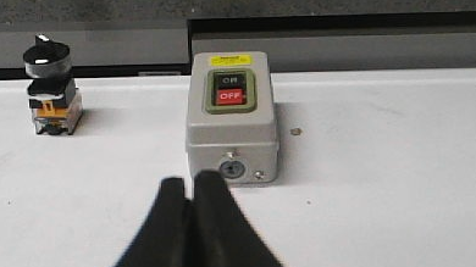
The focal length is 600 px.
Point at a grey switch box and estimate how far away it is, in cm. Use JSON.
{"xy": [231, 113], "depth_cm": 38.3}
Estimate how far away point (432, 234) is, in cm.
34.7
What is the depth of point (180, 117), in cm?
47.5
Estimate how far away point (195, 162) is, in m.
0.388
